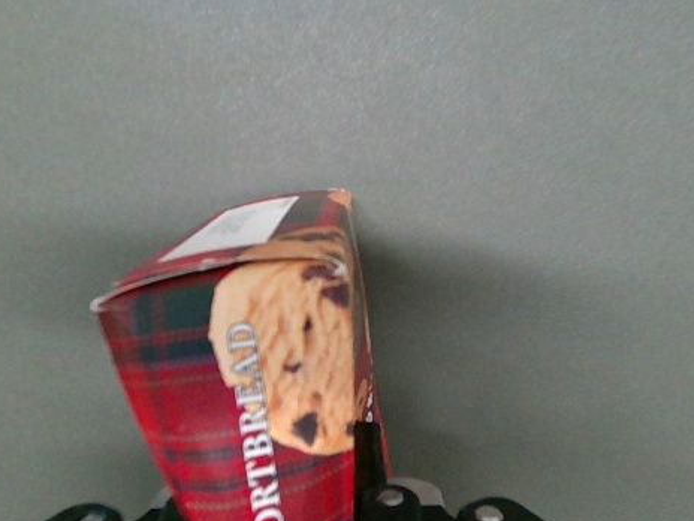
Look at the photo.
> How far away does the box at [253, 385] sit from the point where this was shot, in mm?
About 83 millimetres.
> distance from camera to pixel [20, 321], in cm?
Estimated at 17.2 centimetres.
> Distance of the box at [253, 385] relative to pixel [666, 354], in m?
~0.141 metres
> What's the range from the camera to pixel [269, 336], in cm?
Its depth is about 8.3 centimetres.
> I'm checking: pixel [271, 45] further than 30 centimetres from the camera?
no
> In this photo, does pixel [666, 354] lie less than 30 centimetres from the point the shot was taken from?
yes
